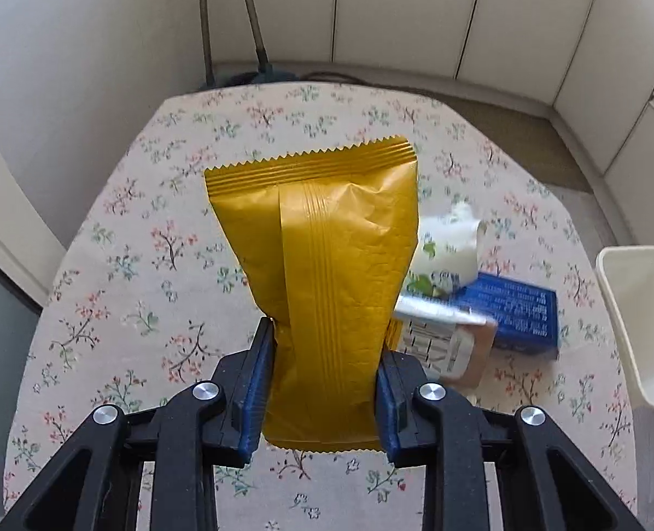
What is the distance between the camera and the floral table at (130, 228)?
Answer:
Approximately 31.2 cm.
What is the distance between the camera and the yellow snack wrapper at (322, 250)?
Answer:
Approximately 9.3 cm.
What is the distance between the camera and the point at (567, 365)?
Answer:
Approximately 25.6 cm.
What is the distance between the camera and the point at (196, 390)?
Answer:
Approximately 7.8 cm.
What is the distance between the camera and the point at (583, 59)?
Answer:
Approximately 68.3 cm.
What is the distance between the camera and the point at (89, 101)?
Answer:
Approximately 42.1 cm.
